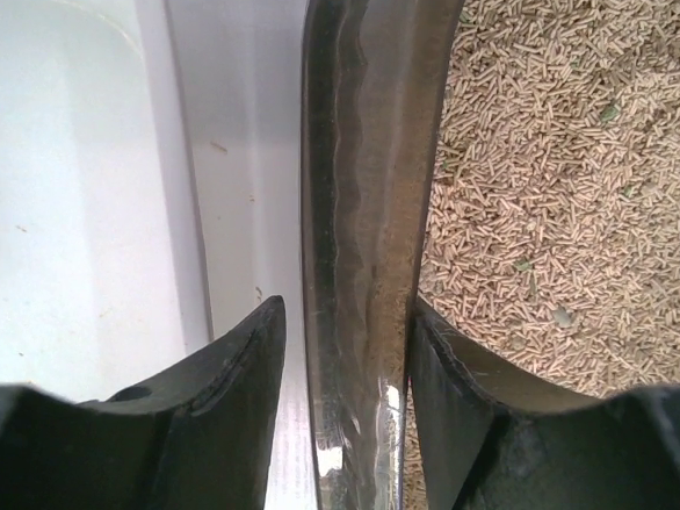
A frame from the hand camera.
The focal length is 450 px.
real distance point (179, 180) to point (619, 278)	204 millimetres.
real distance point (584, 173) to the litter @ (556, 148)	17 millimetres.
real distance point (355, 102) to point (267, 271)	120 millimetres.
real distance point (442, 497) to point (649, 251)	169 millimetres.
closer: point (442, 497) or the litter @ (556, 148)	Point (442, 497).
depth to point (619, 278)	203 millimetres.
